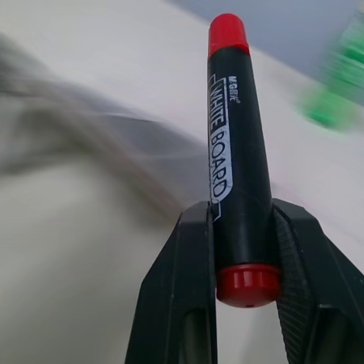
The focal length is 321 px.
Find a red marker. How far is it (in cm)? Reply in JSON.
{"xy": [235, 174], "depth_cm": 9.2}
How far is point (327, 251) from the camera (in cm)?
6.8
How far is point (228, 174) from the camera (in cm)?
9.2
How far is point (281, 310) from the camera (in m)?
0.077
